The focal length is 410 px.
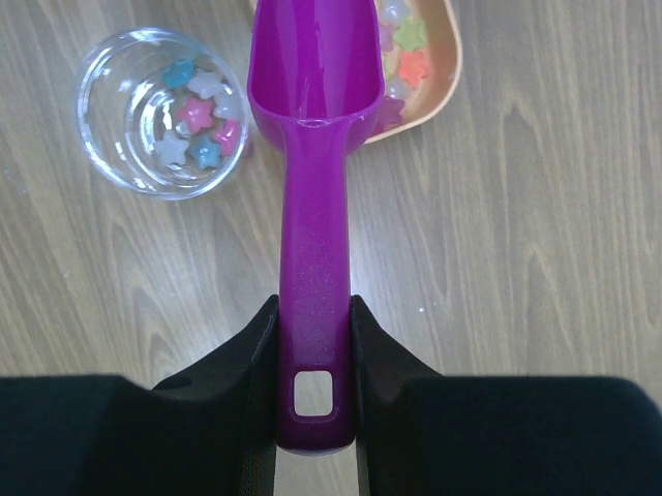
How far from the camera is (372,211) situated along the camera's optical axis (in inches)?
11.13

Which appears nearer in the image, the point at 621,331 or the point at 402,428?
the point at 402,428

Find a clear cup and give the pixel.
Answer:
[160, 109]

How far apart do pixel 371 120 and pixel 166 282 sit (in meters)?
0.186

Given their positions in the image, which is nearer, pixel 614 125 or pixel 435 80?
pixel 435 80

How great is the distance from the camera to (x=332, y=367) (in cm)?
11.5

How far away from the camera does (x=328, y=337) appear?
4.66 inches

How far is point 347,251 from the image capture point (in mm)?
134

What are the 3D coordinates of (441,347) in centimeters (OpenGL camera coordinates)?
(8.2, -7.4, -30.9)

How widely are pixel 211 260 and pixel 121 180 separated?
0.246 feet

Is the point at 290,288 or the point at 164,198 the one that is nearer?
the point at 290,288

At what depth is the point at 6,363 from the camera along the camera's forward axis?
27.4cm

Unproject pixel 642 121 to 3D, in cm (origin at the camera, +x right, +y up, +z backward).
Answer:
(22.5, 9.4, -29.2)

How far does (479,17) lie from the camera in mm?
265

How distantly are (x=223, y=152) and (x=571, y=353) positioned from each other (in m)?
0.306

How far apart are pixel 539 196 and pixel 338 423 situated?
0.252m

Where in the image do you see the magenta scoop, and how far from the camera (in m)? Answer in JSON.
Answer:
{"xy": [311, 155], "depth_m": 0.146}

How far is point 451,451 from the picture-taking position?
0.111ft

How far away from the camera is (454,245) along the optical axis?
294 millimetres
